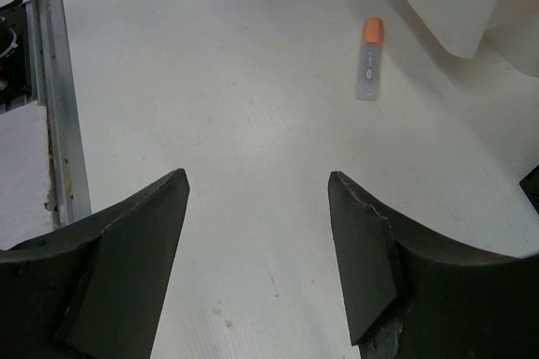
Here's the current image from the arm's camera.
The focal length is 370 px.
Query: Check whether the drawer @ (458, 2) sits less than 0.2m away from the jaw tips.
Result: no
